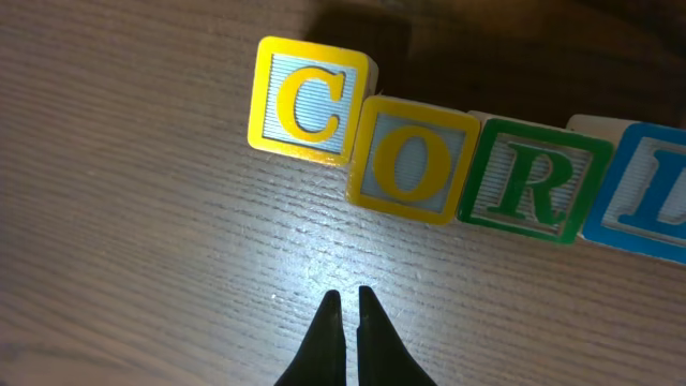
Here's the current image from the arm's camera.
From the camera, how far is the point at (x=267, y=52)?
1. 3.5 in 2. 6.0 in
1.
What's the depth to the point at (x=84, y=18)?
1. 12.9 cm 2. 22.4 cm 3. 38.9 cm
1.
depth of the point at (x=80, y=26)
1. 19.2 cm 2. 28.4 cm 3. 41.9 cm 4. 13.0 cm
4.
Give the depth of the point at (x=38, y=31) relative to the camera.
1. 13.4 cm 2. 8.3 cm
1.
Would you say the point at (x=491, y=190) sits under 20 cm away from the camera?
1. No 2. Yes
2.
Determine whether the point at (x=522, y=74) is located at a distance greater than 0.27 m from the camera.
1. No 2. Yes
1.
